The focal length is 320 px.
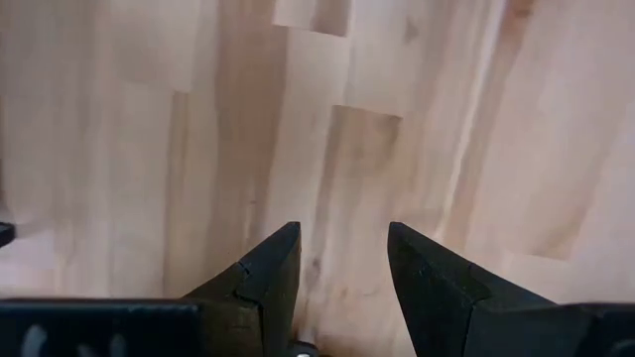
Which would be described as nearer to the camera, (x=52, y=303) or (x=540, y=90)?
(x=52, y=303)

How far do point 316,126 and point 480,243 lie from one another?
5.31 inches

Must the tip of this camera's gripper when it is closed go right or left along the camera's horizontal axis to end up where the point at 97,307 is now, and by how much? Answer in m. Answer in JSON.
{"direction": "left", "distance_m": 0.034}

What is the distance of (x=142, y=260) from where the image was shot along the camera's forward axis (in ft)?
0.732

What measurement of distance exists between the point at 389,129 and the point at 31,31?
0.740 feet

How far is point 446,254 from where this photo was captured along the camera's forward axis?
8.2 cm

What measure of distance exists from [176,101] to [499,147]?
205 millimetres

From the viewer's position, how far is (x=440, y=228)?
0.700ft

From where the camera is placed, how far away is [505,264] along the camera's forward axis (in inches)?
8.57

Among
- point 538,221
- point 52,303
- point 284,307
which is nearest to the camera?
point 52,303

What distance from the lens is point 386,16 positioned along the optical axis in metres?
0.186

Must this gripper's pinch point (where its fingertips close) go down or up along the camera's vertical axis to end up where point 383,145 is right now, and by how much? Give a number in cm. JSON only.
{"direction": "up", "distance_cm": 4.2}

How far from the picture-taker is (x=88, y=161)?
8.23 inches

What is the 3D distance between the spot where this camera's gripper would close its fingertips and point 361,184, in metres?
0.102

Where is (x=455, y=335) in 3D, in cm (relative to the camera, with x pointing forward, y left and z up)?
(6.6, -2.8, -3.2)

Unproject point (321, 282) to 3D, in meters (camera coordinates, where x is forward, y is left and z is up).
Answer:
(0.224, -0.002, -0.070)

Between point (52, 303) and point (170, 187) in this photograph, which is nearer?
point (52, 303)

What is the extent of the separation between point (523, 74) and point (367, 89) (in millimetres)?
94

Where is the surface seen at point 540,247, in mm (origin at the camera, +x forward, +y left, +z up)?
(215, -149, -44)

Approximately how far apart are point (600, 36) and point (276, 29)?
19.0 centimetres

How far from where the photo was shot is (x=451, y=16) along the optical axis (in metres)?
0.186

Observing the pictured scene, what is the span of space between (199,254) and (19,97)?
0.150 m

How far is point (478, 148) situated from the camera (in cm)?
20.1

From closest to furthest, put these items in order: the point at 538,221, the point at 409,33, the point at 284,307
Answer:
the point at 284,307
the point at 409,33
the point at 538,221

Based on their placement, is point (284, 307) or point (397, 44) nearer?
point (284, 307)

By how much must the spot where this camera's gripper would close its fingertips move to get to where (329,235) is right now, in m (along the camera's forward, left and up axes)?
(0.107, 0.003, -0.017)

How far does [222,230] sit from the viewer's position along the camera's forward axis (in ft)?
0.713
